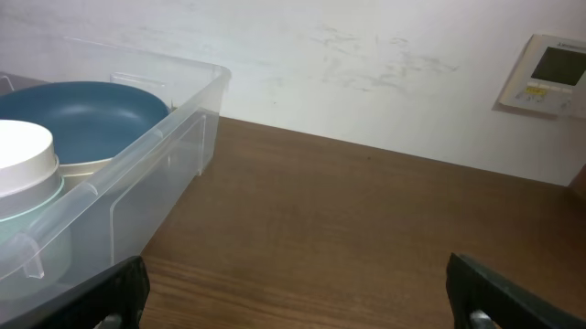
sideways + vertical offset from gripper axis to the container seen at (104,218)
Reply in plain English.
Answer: To line the gripper up with the container seen at (104,218) in its own frame, it should move 0.129 meters left and 0.048 meters down.
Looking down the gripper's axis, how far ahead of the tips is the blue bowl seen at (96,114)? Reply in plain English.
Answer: Around 0.344 meters to go.
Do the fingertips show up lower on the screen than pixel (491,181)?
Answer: Yes.
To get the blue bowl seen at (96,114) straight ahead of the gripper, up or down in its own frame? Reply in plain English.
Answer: To aim directly at the blue bowl seen at (96,114), the end effector must shift, in its own frame, down.
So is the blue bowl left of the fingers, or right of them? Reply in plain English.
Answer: Left, I think.
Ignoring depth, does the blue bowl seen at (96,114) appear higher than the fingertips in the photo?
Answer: Yes.
